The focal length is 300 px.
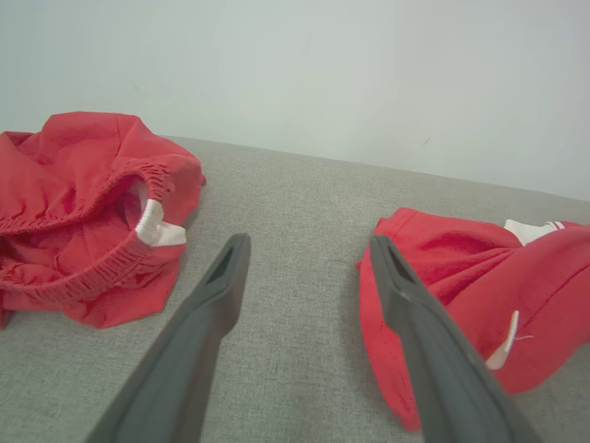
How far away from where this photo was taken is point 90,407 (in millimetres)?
151

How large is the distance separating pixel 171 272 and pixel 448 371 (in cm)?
18.8

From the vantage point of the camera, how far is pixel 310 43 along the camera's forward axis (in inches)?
21.13

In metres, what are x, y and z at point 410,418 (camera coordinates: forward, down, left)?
(0.143, 0.100, -0.059)

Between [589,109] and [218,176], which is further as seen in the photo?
[589,109]

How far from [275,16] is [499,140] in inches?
19.61

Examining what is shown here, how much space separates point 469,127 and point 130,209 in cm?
63.0

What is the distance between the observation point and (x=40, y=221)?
0.645 ft

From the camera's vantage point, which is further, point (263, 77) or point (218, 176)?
point (263, 77)

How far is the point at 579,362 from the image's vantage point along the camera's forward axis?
0.192 metres

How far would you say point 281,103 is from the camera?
23.36 inches

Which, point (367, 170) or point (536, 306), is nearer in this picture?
point (536, 306)

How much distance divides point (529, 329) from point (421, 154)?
1.708 feet

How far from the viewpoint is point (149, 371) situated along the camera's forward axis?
5.9cm

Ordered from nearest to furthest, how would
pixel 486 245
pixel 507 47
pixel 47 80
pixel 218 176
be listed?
pixel 486 245 < pixel 218 176 < pixel 507 47 < pixel 47 80

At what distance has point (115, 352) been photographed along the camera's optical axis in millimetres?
173

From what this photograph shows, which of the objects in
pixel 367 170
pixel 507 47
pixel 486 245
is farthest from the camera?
pixel 507 47

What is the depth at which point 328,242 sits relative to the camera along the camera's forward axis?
0.862ft

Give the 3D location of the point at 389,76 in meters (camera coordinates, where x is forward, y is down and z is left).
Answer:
(0.557, -0.268, -0.175)

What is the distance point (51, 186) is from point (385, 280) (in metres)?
0.252

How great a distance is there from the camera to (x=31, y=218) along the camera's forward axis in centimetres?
20.2

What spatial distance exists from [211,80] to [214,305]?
0.598 meters

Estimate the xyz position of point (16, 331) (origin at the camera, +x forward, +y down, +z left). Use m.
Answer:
(0.175, 0.068, 0.171)
